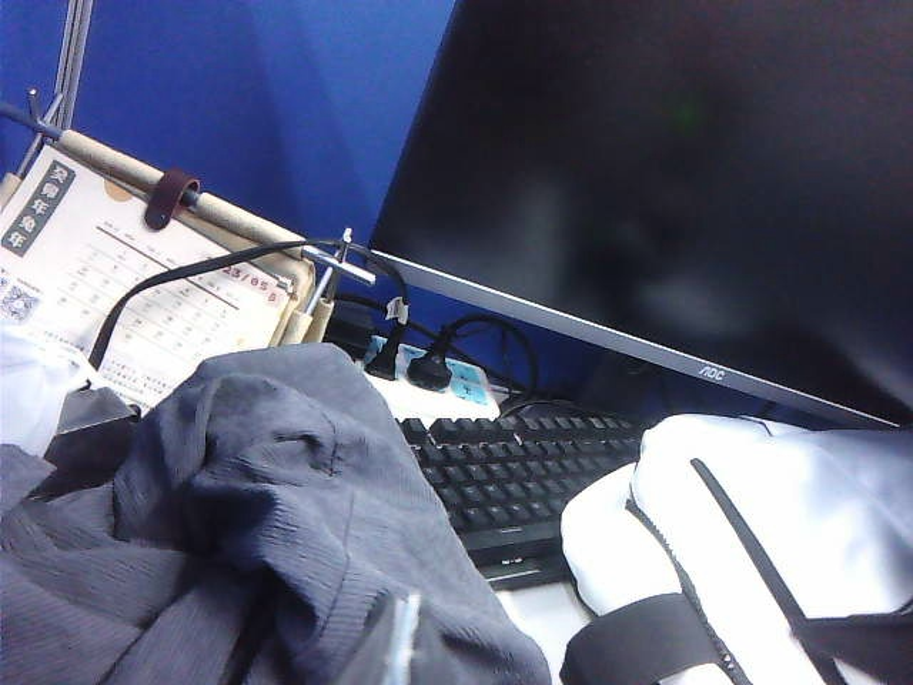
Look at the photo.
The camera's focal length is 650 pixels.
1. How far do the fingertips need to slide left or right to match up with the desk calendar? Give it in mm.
229 to the left
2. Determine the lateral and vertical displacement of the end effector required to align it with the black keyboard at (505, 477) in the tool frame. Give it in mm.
33 to the right / 235 down
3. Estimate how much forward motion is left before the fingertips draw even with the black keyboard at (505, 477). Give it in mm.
302
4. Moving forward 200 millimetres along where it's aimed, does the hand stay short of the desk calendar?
yes
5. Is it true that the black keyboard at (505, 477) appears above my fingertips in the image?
yes
